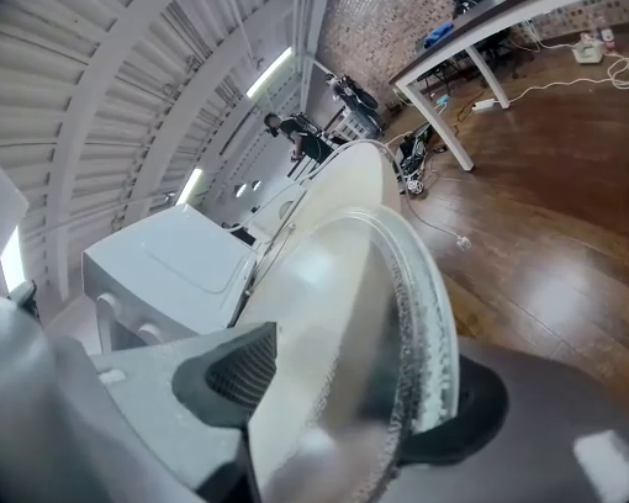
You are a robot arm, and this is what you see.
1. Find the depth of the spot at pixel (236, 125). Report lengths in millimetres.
It's roughly 3352 millimetres from the lens.
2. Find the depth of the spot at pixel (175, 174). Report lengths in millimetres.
It's roughly 3084 millimetres from the lens.
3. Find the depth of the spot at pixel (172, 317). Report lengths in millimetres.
It's roughly 205 millimetres from the lens.
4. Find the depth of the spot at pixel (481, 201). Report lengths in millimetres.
It's roughly 701 millimetres from the lens.
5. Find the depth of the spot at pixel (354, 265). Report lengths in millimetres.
It's roughly 105 millimetres from the lens.
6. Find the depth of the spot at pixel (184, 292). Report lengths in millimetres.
It's roughly 244 millimetres from the lens.
